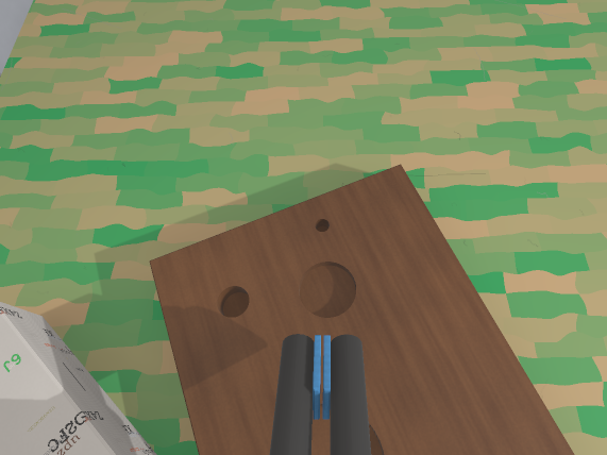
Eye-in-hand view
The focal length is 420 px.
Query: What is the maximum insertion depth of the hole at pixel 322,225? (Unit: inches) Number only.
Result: 0.3
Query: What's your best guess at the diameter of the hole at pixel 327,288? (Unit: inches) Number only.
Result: 0.9
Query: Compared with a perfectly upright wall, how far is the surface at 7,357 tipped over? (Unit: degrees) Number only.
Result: 90
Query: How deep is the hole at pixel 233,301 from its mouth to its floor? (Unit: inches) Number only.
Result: 0.4
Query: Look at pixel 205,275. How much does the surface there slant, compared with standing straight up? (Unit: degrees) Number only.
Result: 90
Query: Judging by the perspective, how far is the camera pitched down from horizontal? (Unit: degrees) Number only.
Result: 65
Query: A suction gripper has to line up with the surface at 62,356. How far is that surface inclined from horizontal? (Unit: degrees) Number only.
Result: 90
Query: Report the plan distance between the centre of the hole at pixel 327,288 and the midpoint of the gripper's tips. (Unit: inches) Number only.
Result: 1.0
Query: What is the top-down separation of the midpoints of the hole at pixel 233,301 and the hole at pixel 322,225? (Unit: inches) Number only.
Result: 1.8
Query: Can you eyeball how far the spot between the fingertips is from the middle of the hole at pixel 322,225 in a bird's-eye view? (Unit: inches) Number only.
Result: 2.1
